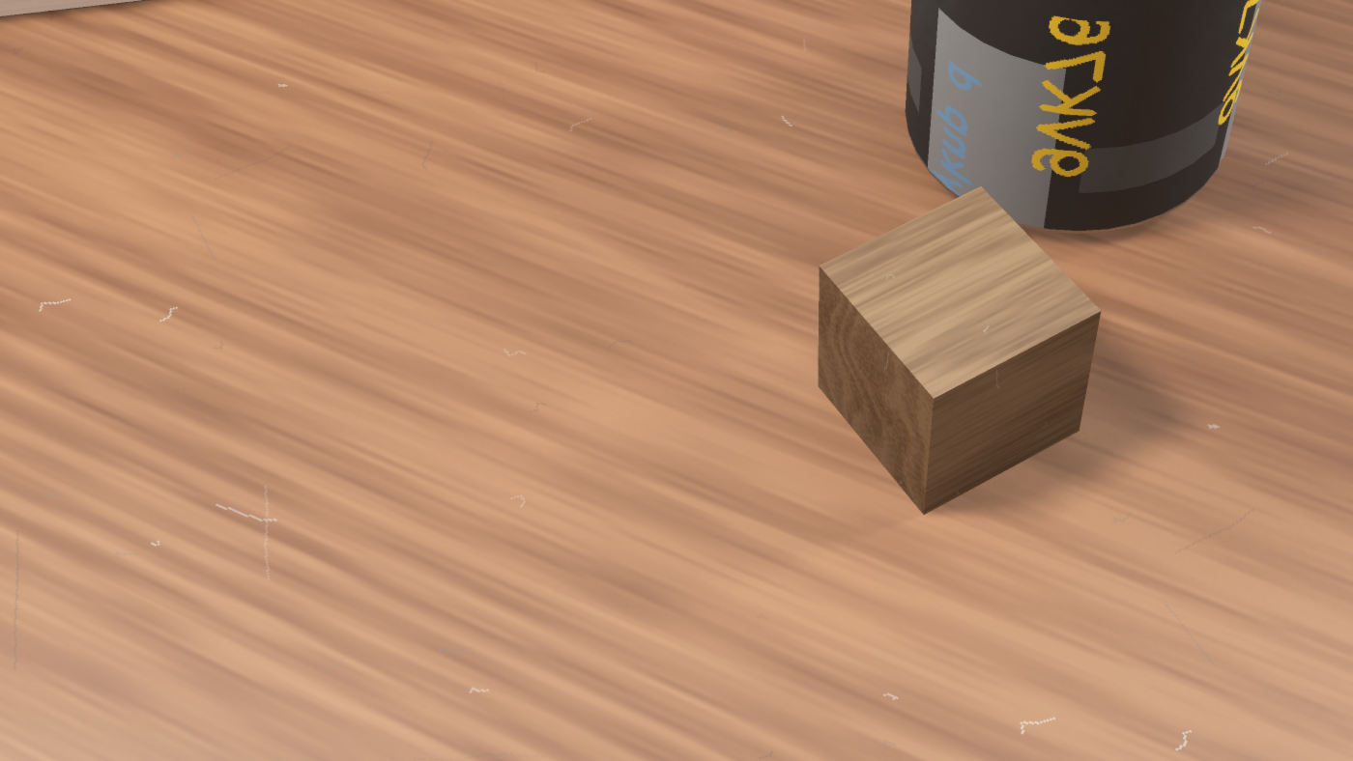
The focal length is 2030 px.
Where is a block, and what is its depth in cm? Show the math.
Location: (954, 348)
Endpoints: (894, 229), (1020, 462)
Size in pixels = √((1020 − 894)² + (462 − 229)²) = 265 px
True size ≈ 5.5 cm
Depth = focal length × true size ÷ size in pixels = 2030 × 5.5 ÷ 265 = 42.1 cm
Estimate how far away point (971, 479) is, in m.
0.410
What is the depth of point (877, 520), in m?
0.410
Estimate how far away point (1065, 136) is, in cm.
42.5
